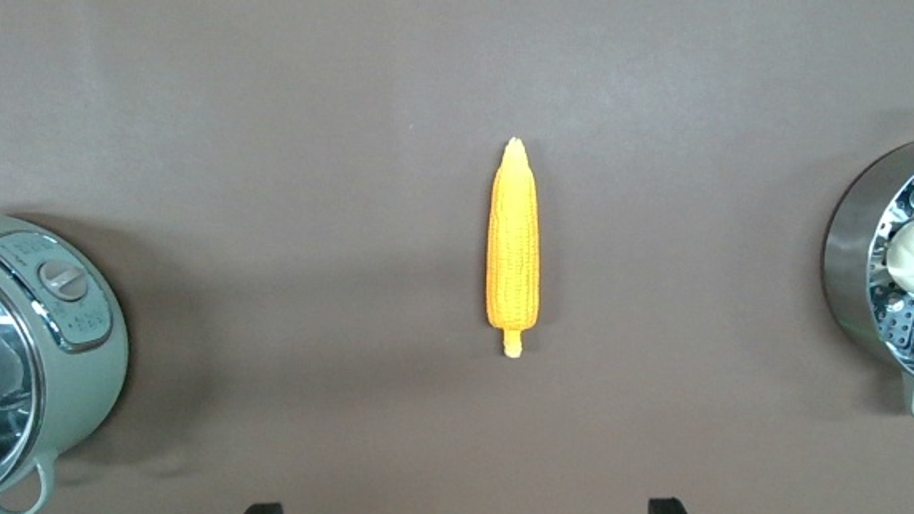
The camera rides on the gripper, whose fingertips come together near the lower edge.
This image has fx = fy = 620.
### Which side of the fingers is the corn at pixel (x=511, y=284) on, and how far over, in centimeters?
1.6cm to the right

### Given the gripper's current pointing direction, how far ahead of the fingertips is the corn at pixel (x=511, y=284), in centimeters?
~41.8cm

